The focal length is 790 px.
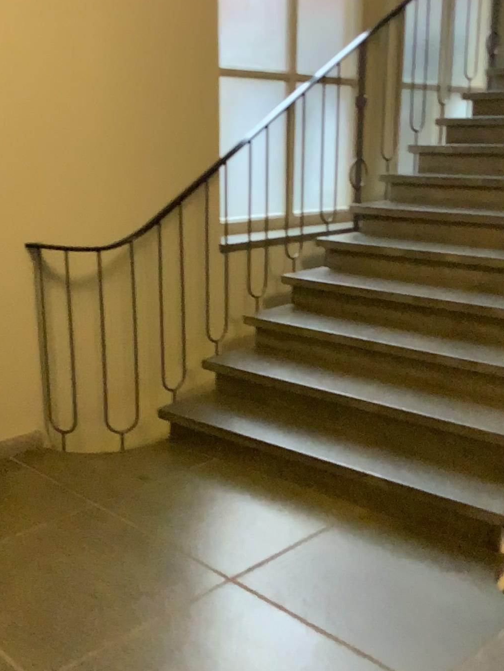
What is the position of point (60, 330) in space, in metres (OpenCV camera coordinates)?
(-0.85, -0.02, 3.50)

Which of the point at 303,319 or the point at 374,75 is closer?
the point at 303,319

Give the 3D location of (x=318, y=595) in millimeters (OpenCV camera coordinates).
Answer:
(202, 790, 2407)

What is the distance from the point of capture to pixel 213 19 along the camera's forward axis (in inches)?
151

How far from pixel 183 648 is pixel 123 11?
2652mm

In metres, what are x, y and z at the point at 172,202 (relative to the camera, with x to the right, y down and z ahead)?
(-0.37, -0.62, 3.68)

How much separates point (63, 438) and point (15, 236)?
0.93 m

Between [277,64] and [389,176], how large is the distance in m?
0.94

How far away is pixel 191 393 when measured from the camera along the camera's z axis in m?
3.73

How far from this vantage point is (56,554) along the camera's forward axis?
8.61 ft

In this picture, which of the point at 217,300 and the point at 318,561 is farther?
the point at 217,300

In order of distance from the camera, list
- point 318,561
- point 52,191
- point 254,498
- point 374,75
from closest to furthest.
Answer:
point 318,561
point 254,498
point 52,191
point 374,75

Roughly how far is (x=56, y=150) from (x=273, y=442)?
5.03 feet

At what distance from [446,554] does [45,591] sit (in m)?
1.30

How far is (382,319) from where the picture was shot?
3.82 meters

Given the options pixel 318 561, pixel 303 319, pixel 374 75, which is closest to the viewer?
pixel 318 561

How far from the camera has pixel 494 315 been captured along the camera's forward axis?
11.7 ft

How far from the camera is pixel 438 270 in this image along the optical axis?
3981 mm

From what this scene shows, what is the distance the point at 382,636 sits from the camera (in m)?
2.21

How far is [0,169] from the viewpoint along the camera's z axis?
3.17m

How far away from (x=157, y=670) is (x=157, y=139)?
96.9 inches

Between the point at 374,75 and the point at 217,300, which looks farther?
the point at 374,75

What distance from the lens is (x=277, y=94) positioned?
14.8 feet
